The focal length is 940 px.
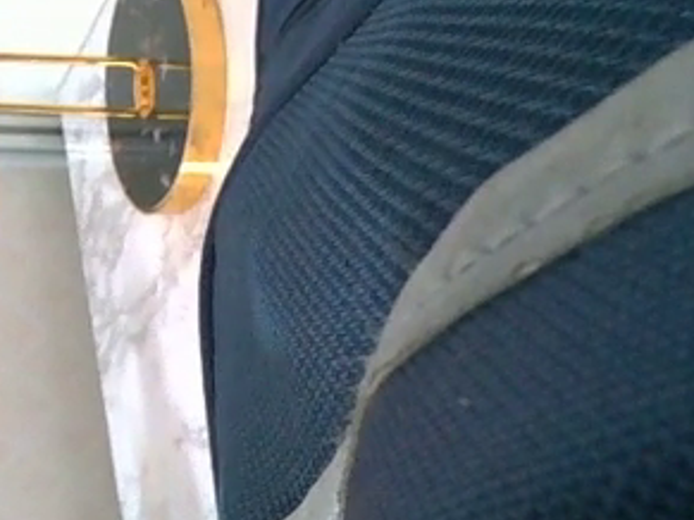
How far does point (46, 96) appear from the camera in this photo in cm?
82.4

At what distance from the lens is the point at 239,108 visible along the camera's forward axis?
518mm

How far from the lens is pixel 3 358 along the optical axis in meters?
0.79

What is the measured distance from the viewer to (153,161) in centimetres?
58.0

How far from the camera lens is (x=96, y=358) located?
2.728 feet

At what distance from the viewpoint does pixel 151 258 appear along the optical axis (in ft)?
2.11

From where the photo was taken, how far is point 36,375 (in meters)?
0.80

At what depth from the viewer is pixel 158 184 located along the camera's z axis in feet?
1.89

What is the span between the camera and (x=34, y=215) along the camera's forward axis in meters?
0.85
